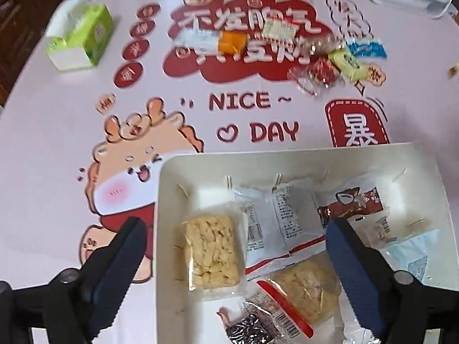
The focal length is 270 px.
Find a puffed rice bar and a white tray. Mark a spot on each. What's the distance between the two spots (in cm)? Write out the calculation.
Puffed rice bar: at (213, 255), depth ~ 28.0 cm
White tray: at (432, 168), depth ~ 26.3 cm
Gap in the image plane ~ 27.3 cm
Depth gap = 28.0 - 26.3 = 1.7 cm
Straight-line distance = sqrt(gap in the image plane**2 + depth gap**2) = sqrt(27.3**2 + 1.7**2) = 27.4 cm
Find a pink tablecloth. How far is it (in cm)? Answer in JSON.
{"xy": [57, 133], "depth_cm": 39.7}
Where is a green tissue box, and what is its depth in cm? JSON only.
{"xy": [79, 39], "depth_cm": 41.5}
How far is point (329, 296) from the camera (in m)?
0.246
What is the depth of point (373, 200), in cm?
30.4
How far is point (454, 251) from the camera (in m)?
0.208
